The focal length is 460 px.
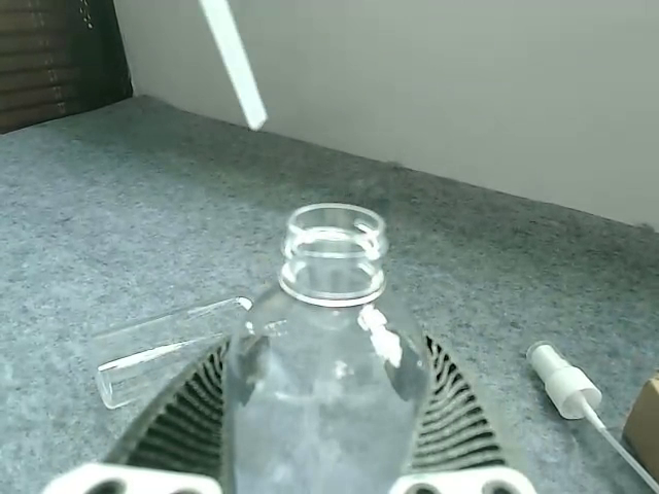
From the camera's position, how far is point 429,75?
465 mm

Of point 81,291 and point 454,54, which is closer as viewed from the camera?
point 81,291

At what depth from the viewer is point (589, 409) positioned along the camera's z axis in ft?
0.78

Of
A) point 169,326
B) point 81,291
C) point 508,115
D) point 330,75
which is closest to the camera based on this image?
point 169,326

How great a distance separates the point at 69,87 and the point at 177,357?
56.5cm

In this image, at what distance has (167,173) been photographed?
508 mm

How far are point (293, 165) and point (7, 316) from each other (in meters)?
0.31

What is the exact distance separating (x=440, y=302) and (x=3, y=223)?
0.39 m

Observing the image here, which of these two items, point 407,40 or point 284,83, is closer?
point 407,40

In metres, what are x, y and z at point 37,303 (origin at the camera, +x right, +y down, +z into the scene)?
(-0.213, 0.039, 0.326)

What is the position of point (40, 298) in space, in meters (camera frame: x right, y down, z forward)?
(-0.213, 0.036, 0.330)

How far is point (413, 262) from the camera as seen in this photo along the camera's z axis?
37.1 centimetres

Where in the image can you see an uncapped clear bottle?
(327, 412)

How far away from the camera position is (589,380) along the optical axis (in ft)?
0.90

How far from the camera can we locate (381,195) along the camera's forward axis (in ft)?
1.54

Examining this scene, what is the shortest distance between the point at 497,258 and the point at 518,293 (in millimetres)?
44

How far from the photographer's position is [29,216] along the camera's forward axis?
427 millimetres

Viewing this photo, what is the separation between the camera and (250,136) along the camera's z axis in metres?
0.60
